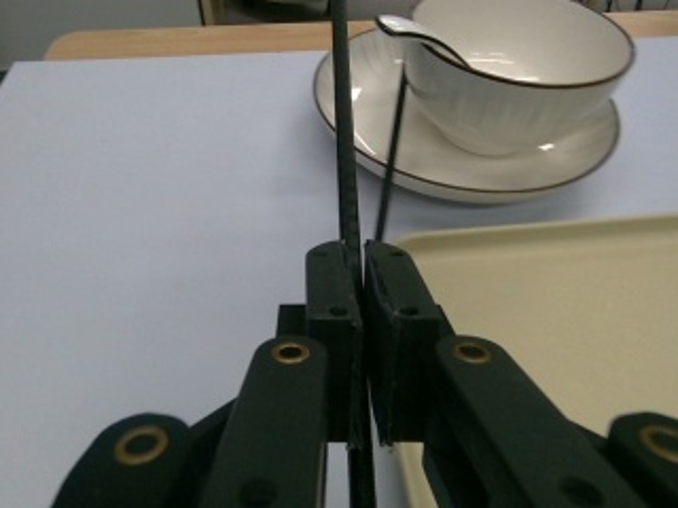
Prompt: which is nearer, pixel (549, 434) or the white plate located at (496, 172)
1: pixel (549, 434) 2: the white plate located at (496, 172)
Response: 1

Prompt: Say the depth of pixel (609, 216).
1: 32 millimeters 2: 131 millimeters 3: 64 millimeters 4: 267 millimeters
Response: 4

Prompt: Depth reading at pixel (323, 216)?
1: 539 millimeters 2: 2444 millimeters 3: 1148 millimeters 4: 253 millimeters
Response: 4

Prompt: What is the true 3D distance from pixel (609, 216) to the white plate located at (496, 172)?
1: 65 millimeters 2: 131 millimeters
Response: 1

Prompt: Report the depth value at pixel (111, 132).
1: 471 millimeters 2: 289 millimeters
Response: 2

